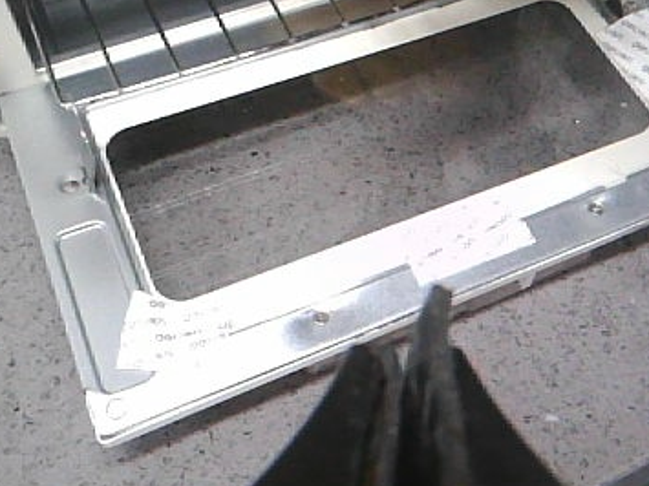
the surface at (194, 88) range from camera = 15.4 inches
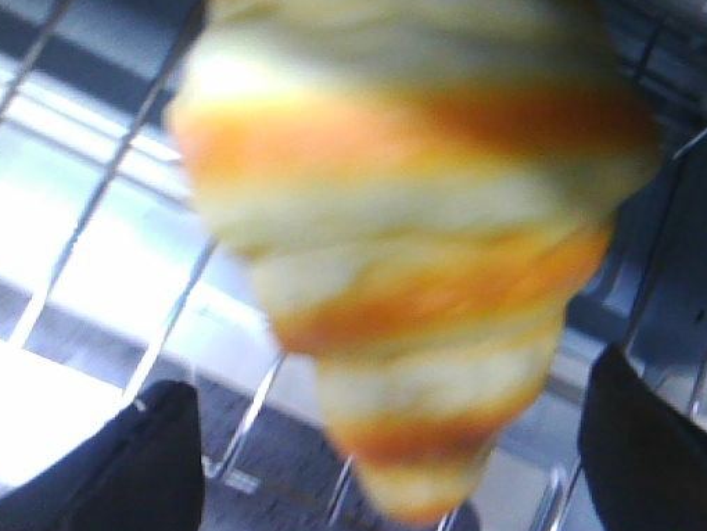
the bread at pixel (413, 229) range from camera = 3.8 inches
